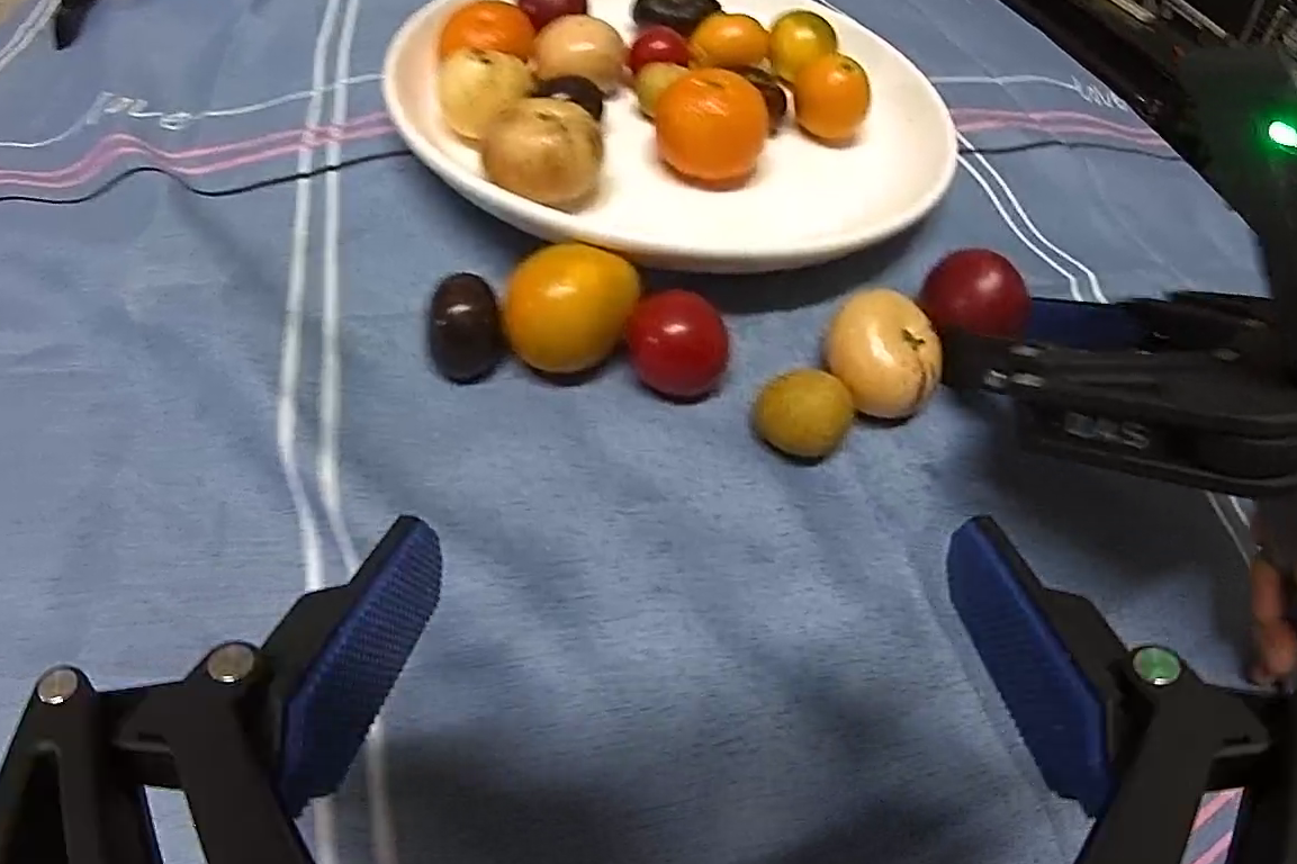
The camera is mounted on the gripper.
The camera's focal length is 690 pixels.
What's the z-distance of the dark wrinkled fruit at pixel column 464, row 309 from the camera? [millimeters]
It's roughly 193 millimeters from the lens.
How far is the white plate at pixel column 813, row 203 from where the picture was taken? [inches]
11.0 inches or so.
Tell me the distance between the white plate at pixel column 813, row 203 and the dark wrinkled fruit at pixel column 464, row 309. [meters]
~0.153 meters
